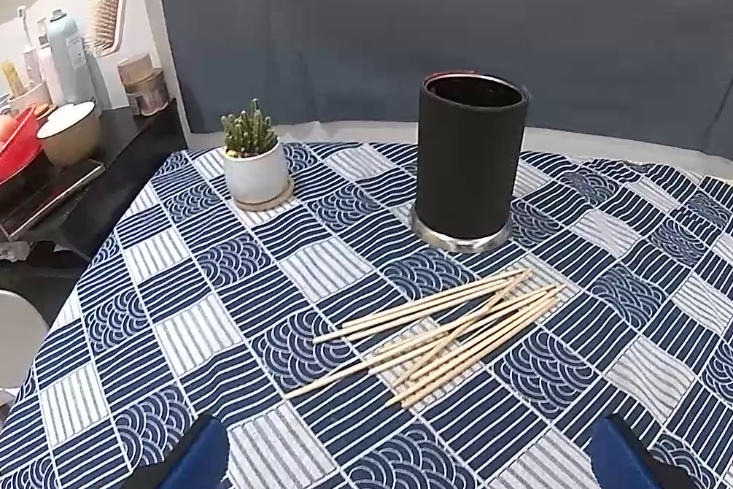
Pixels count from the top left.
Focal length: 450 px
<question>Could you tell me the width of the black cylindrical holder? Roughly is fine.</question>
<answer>10 cm</answer>
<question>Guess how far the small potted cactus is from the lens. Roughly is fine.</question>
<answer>47 cm</answer>
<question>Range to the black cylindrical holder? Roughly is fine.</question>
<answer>40 cm</answer>
